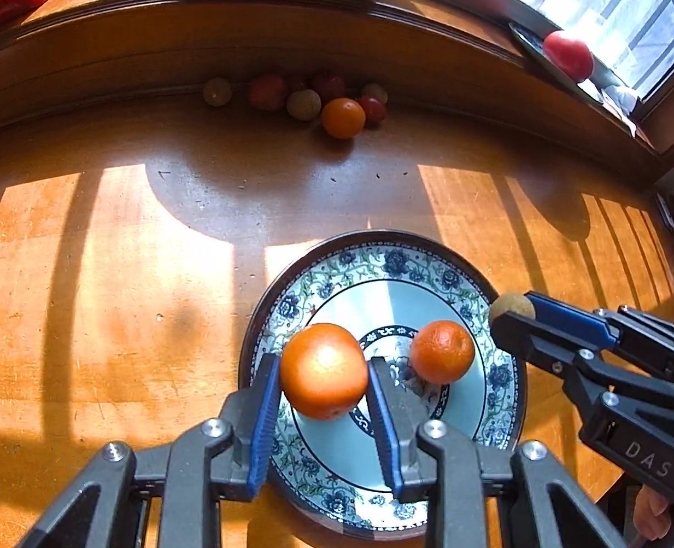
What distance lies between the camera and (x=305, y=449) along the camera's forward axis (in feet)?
0.49

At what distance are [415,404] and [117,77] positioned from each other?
0.30 metres

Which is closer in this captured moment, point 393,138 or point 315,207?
point 315,207

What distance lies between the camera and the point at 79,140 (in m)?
0.19

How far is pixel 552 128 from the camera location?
0.36 meters

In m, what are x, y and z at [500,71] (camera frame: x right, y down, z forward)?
(0.172, -0.209, 0.270)

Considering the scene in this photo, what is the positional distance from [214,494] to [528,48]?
430 mm

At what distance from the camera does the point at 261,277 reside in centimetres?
19.0

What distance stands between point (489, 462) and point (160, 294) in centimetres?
17.4

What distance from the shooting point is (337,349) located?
4.28 inches

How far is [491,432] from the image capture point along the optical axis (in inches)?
6.97

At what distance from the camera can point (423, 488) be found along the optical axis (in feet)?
0.21

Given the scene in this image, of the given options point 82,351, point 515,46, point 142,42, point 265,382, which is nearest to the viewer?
point 265,382

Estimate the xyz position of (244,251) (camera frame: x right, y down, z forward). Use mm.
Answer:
(-55, -13, 193)

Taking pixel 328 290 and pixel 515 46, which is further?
pixel 515 46

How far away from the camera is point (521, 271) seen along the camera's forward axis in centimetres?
25.4

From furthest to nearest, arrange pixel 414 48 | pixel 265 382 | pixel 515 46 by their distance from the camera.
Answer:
1. pixel 515 46
2. pixel 414 48
3. pixel 265 382

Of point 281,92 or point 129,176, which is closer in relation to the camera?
point 129,176

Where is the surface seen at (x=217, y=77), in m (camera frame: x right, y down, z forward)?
(-0.094, -0.159, 0.224)

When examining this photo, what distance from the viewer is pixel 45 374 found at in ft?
0.42

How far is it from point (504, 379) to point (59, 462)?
27.4cm

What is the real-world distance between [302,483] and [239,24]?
300 millimetres

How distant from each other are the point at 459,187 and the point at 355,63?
14.2cm
